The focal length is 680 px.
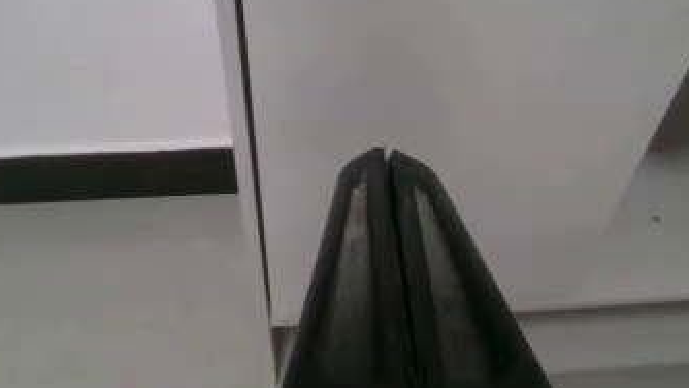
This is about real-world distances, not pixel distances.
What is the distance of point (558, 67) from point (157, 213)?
0.563 m

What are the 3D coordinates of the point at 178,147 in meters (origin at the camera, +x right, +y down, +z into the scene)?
(-0.198, -0.054, 0.786)

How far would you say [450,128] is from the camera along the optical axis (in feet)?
1.382

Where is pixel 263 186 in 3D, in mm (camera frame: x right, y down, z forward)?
(-55, -5, 440)

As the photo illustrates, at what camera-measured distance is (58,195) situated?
80.8 cm

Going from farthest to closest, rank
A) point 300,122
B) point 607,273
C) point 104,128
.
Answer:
1. point 104,128
2. point 607,273
3. point 300,122

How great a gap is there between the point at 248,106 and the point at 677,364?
0.606m

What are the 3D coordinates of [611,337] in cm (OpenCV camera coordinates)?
(29.2, 15.8, 74.1)

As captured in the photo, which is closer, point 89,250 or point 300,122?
point 300,122

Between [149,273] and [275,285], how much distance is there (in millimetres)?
302

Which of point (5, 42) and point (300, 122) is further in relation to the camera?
point (5, 42)

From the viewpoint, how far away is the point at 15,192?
79.6 centimetres

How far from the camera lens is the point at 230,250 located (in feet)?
2.592

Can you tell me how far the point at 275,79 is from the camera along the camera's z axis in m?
0.377

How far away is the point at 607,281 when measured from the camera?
623mm

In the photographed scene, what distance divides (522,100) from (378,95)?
9.0 cm

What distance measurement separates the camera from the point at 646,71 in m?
0.404

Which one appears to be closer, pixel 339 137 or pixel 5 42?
pixel 339 137

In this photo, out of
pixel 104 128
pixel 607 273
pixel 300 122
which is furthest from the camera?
pixel 104 128

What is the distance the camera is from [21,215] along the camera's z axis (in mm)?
811

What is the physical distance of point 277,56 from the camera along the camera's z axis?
36.5 cm

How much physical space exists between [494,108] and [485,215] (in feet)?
0.340

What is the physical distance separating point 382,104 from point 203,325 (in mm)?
429
